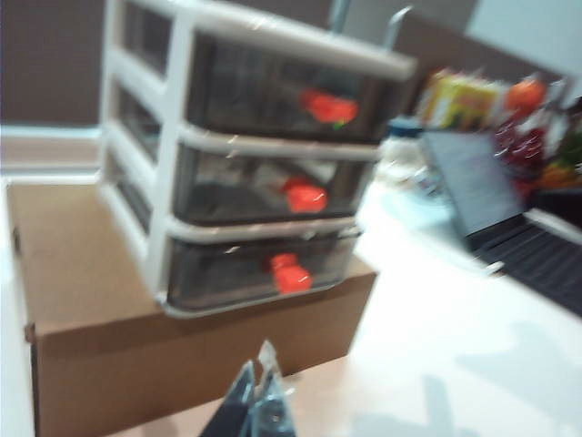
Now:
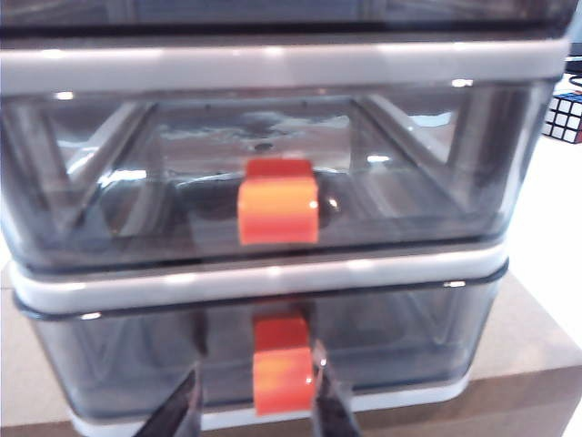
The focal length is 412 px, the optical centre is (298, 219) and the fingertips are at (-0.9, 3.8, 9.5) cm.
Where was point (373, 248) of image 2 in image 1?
[321, 217]
